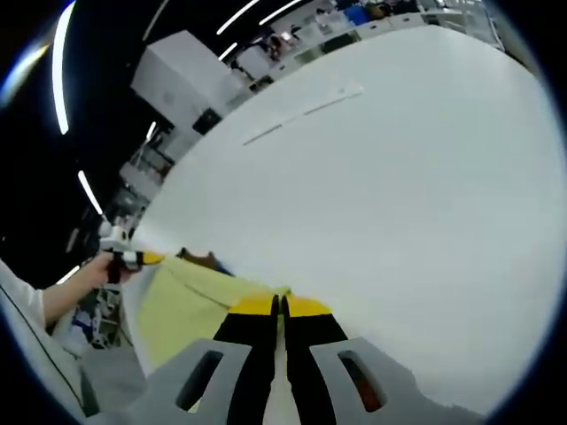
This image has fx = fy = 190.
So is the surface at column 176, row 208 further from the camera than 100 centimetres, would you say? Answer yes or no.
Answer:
no
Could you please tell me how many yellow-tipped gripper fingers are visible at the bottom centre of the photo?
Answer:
There are two yellow-tipped gripper fingers at the bottom centre.
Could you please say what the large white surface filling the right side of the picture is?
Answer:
It is a white tabletop.
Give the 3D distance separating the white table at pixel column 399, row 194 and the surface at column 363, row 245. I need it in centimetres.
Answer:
Straight line: 4.9 centimetres.
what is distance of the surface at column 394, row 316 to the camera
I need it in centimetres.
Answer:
Looks like 8.2 centimetres.
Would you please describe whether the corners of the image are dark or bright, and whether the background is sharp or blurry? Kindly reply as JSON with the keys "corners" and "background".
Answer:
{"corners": "dark", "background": "blurry"}
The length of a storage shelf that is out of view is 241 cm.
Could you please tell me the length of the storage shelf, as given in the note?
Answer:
The storage shelf is 241 cm long.
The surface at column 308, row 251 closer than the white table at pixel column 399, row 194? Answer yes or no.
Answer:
no
